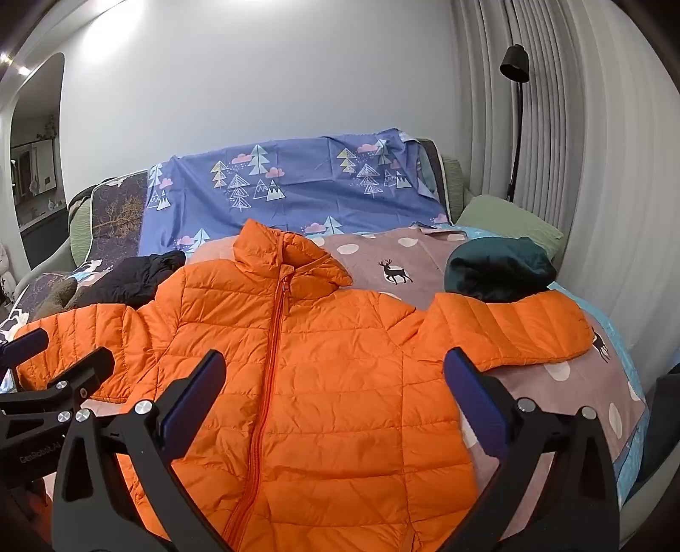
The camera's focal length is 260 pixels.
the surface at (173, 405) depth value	6 cm.
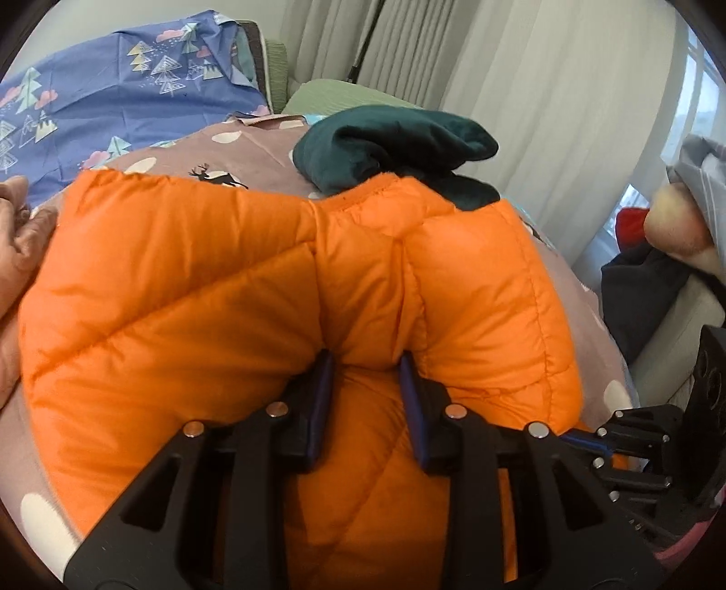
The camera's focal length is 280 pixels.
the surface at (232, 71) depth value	65 cm.
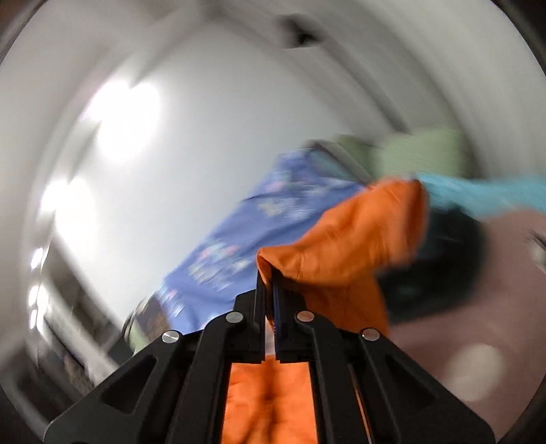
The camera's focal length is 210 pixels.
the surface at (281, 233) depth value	110 cm.
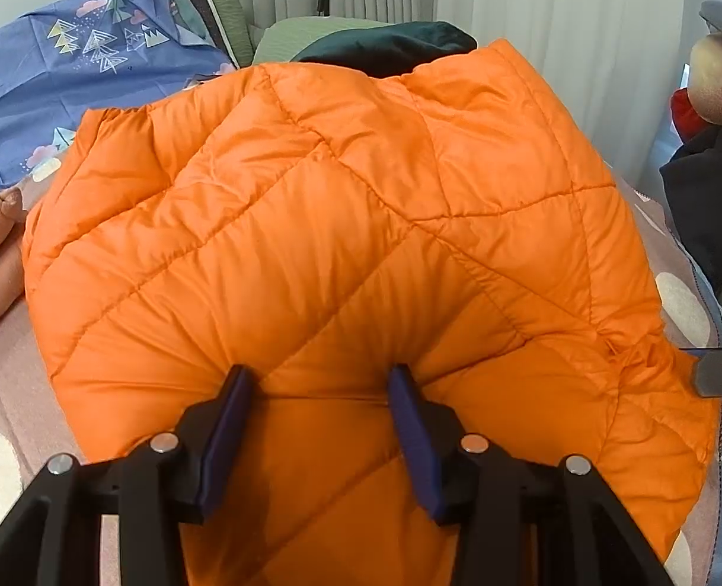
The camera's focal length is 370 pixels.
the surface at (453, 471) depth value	7 cm.
